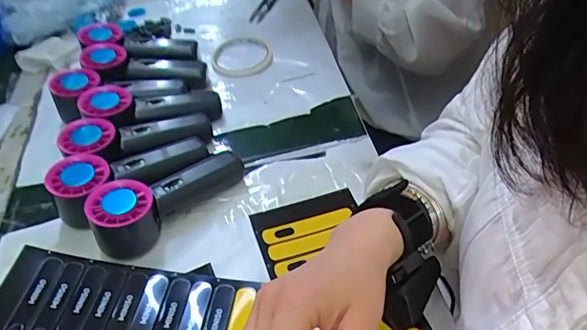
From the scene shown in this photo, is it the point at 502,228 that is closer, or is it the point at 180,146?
the point at 502,228

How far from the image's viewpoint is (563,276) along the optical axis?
222 mm

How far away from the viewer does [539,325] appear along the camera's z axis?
234 mm

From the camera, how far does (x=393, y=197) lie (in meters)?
0.33

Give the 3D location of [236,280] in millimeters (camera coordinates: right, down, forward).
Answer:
(-49, 99, 400)

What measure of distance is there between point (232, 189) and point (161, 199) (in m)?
0.08

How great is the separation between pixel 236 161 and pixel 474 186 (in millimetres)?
238

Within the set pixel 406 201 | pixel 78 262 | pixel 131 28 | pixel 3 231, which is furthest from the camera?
pixel 131 28

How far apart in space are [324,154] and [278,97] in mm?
119

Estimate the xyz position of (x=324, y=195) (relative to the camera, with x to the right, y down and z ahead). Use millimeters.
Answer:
(32, 32, 475)

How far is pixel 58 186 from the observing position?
433 mm

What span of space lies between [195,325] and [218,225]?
0.364 feet

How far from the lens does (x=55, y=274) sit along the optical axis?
405 millimetres

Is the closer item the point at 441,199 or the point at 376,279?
the point at 376,279

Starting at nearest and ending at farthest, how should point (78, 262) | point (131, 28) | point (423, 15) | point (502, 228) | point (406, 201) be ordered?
point (502, 228) → point (406, 201) → point (78, 262) → point (423, 15) → point (131, 28)

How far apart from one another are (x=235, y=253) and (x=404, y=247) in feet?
0.55

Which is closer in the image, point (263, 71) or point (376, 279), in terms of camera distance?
point (376, 279)

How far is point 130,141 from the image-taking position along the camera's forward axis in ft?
1.65

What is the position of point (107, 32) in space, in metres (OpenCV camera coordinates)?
(-0.248, -0.176, 0.620)

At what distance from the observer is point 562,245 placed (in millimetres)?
232

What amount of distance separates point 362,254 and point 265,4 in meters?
0.63

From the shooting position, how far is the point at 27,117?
23.61 inches

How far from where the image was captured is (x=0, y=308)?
0.39m
